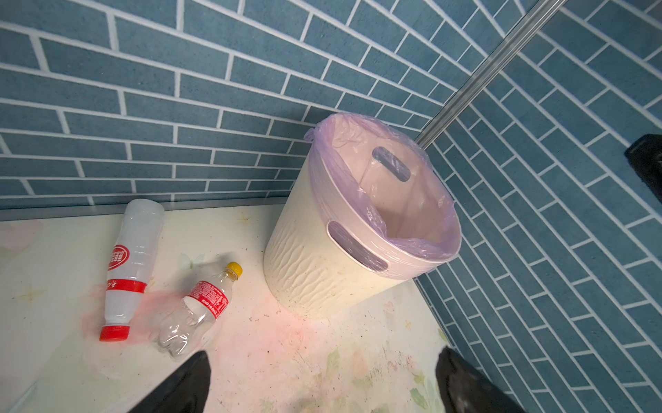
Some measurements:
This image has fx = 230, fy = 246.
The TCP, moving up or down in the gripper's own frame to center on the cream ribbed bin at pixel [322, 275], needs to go 5.4 inches down.
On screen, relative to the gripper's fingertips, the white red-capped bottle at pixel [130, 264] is higher.
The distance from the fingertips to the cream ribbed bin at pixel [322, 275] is 10.0 inches.
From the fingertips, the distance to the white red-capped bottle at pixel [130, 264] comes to 15.2 inches.
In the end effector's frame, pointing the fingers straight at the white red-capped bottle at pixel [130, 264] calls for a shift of 11.5 inches left and 4.9 inches down.
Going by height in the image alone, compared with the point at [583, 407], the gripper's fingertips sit higher.
